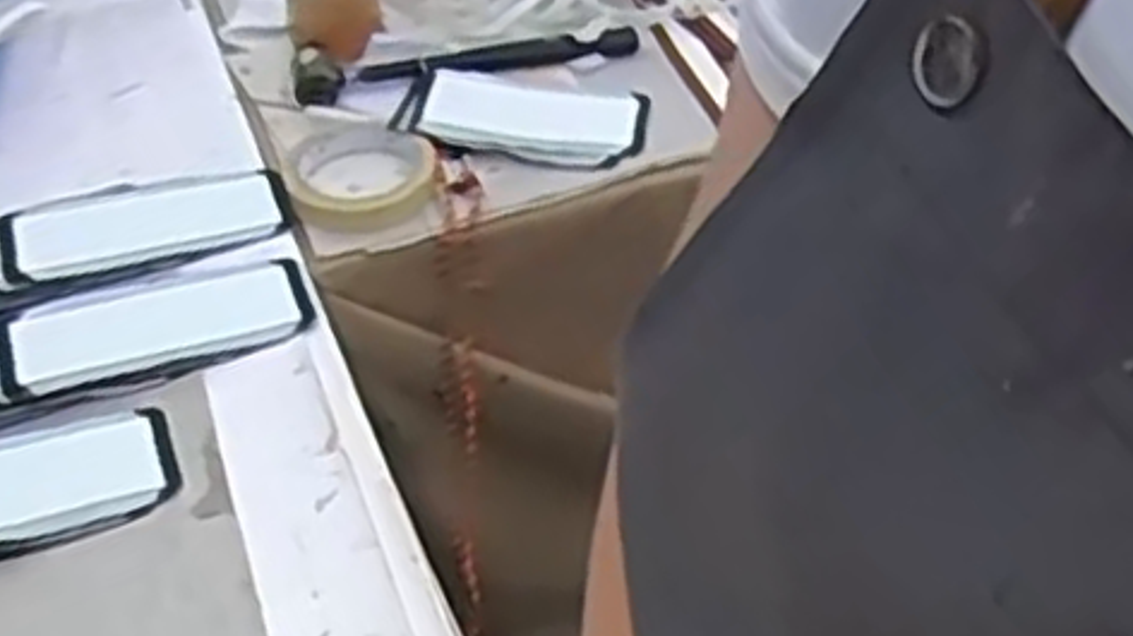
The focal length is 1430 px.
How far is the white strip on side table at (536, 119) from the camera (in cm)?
97.5
